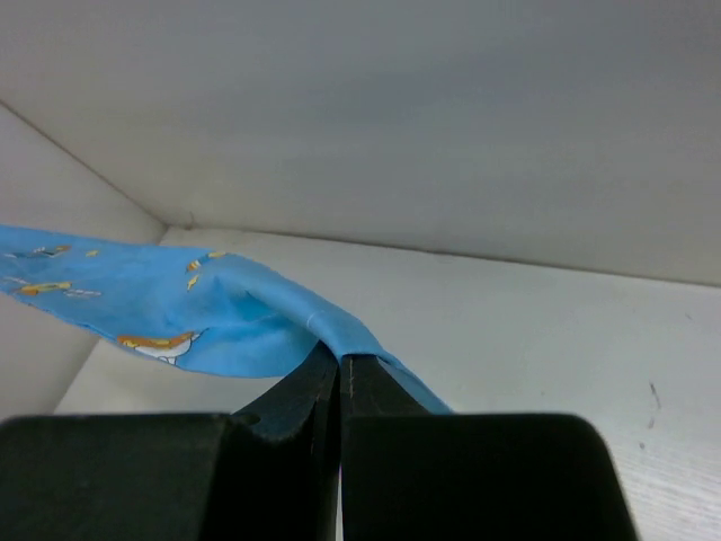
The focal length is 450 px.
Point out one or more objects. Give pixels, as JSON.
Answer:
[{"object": "cloth", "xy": [192, 310]}]

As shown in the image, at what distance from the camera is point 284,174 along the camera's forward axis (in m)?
0.571

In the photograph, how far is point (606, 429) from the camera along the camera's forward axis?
0.409 metres

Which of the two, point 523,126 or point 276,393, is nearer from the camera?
point 276,393

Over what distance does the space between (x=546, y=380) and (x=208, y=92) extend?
0.472 m

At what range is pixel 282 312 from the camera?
0.523ft

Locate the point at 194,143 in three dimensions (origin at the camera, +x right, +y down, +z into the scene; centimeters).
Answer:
(-22.6, -17.5, 59.5)

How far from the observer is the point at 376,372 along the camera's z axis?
0.097 m

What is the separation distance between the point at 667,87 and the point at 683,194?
107 mm

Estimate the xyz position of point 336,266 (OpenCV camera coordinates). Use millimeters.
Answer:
(-39, -10, 650)

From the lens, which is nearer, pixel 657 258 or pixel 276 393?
pixel 276 393

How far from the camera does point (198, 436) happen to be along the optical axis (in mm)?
32

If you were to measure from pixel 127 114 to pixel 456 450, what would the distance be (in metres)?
0.689

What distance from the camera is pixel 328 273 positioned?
2.131 feet

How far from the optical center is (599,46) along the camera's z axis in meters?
0.278

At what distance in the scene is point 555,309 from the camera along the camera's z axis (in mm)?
486

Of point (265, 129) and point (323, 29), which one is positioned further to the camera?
point (265, 129)

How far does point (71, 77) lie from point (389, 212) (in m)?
0.445
